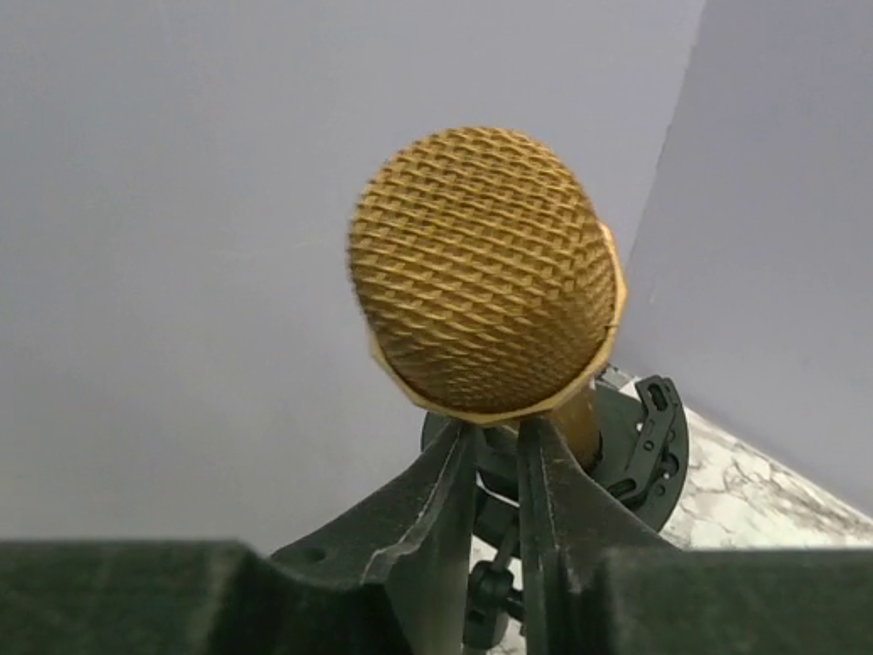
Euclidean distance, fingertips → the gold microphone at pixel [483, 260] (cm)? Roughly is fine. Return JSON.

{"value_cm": 6}

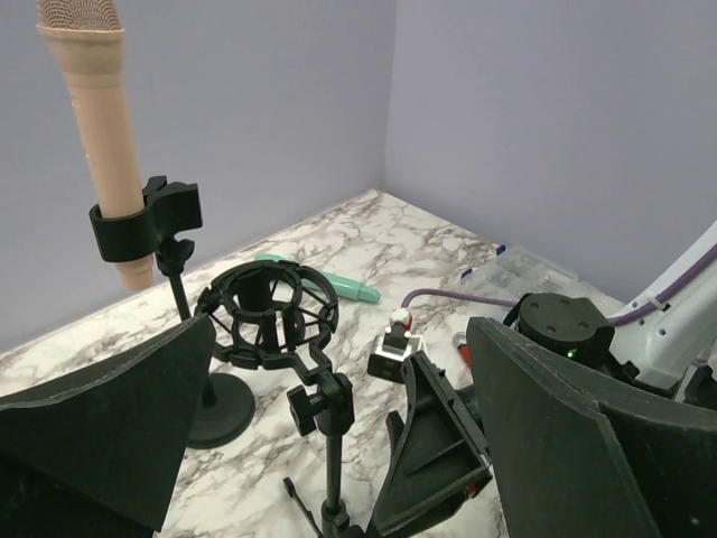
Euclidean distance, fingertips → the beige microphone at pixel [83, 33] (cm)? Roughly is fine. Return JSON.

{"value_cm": 27}

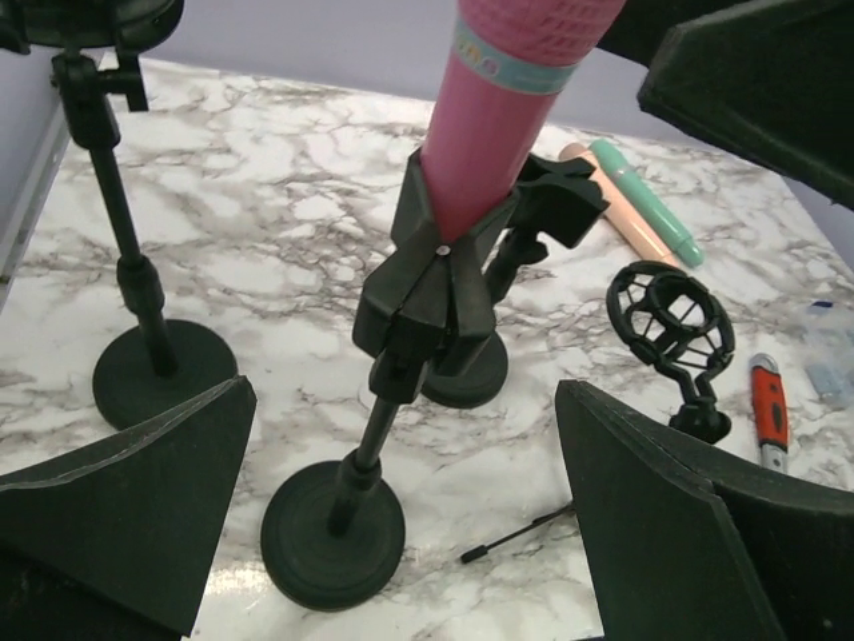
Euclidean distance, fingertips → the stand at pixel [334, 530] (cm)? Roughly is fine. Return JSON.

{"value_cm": 28}

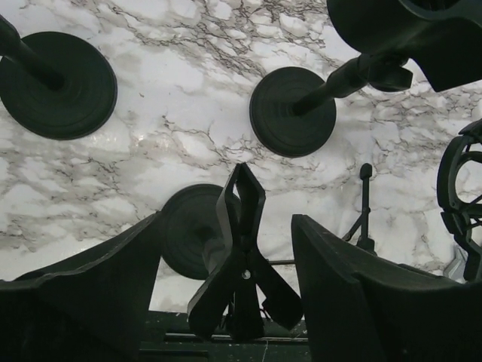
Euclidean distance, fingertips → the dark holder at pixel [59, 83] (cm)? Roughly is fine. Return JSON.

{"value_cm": 25}

